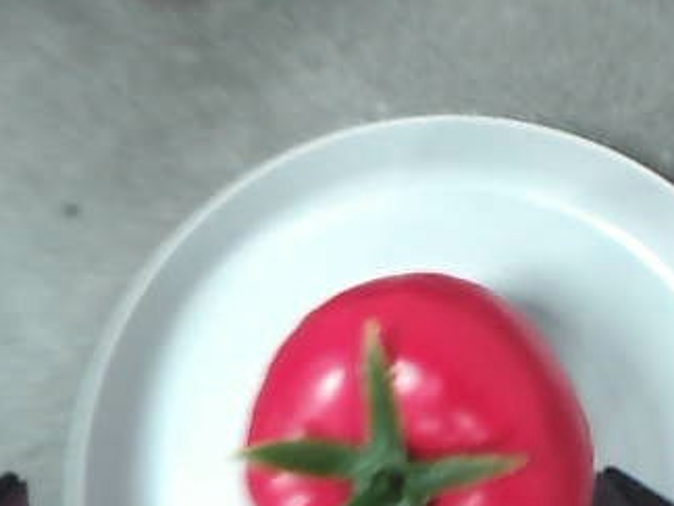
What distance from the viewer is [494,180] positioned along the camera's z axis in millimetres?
258

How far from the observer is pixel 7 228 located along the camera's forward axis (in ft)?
0.986

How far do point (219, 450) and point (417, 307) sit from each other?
0.091 metres

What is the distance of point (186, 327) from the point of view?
26.6 centimetres

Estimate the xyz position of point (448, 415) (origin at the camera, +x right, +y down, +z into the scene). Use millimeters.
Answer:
(22, 32, 184)

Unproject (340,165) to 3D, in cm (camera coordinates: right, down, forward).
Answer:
(0.1, -2.5, 26.6)

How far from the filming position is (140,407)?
261 mm

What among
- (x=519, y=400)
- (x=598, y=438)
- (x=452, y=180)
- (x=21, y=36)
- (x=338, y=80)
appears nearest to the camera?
(x=519, y=400)

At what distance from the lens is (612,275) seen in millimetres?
245

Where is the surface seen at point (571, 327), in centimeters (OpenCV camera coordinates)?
(6.0, 1.9, 24.4)

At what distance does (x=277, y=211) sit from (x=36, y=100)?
0.103 metres

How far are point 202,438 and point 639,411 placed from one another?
11.5cm

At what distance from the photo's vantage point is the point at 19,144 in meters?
0.310

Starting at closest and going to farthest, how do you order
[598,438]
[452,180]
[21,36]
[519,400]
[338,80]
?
[519,400]
[598,438]
[452,180]
[338,80]
[21,36]

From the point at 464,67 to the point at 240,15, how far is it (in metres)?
0.077

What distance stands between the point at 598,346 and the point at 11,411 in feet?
0.560

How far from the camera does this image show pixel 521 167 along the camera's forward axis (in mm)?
254

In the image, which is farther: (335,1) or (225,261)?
(335,1)

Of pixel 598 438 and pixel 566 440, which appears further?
pixel 598 438

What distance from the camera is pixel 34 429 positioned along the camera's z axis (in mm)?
276

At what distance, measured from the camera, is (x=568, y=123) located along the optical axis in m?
0.266

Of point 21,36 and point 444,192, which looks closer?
point 444,192
